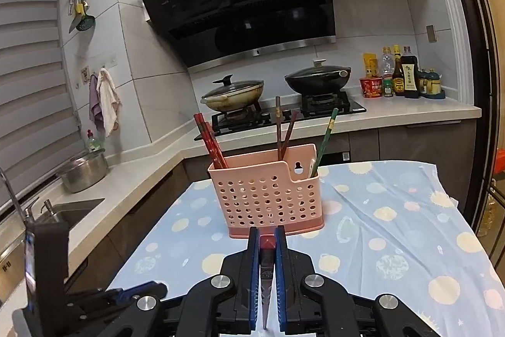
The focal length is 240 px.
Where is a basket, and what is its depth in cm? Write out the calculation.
Position in the image: (265, 192)
Edge pixels: (219, 201), (319, 186)
Size in pixels = √((319 − 219)² + (201 − 186)²) = 101 px
Real size ≈ 17.8 cm
Depth = focal length × real size ÷ size in pixels = 240 × 17.8 ÷ 101 = 42.3 cm
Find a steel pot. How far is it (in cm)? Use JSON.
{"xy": [314, 80], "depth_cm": 96.8}
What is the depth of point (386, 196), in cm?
46.6
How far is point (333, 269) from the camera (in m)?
0.335
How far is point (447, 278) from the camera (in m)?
0.248
